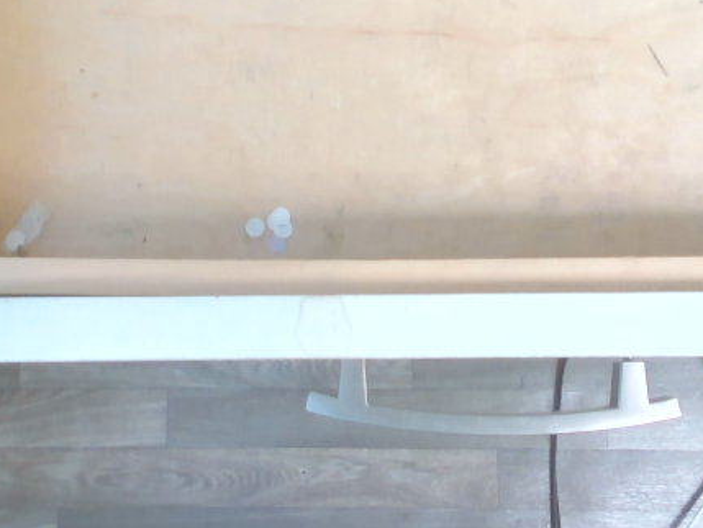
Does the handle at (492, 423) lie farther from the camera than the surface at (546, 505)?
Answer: Nope
